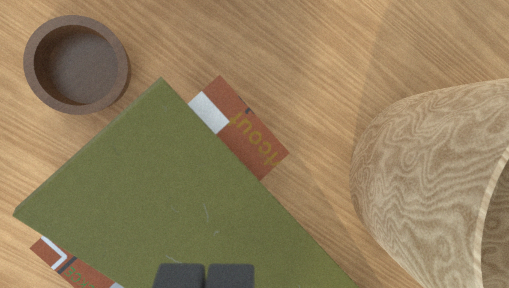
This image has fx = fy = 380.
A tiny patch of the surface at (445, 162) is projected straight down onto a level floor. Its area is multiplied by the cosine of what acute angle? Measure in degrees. 89 deg.
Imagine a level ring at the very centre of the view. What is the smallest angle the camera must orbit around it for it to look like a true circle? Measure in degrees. 11 deg.
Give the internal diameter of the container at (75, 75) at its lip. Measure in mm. 31 millimetres.
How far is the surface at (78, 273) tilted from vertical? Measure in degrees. 90 deg.
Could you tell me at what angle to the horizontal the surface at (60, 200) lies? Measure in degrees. 18 deg.
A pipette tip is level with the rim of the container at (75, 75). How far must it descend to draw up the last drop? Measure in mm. 13 millimetres.
